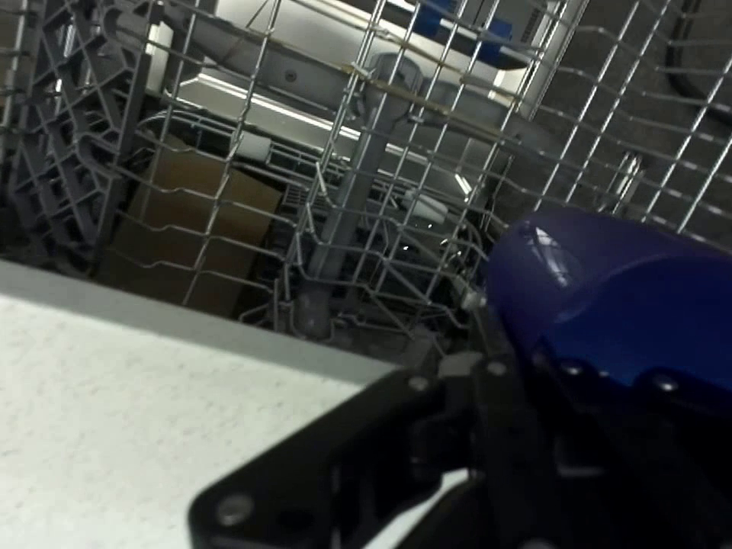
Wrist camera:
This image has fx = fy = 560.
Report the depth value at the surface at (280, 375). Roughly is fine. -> Close to 0.25 m.
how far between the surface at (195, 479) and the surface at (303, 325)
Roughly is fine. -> Straight line: 0.25 m.
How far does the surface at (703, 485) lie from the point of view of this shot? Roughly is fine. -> Around 0.08 m.
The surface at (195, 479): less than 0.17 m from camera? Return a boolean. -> false
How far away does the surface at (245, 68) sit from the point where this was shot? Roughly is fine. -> 0.50 m, roughly.
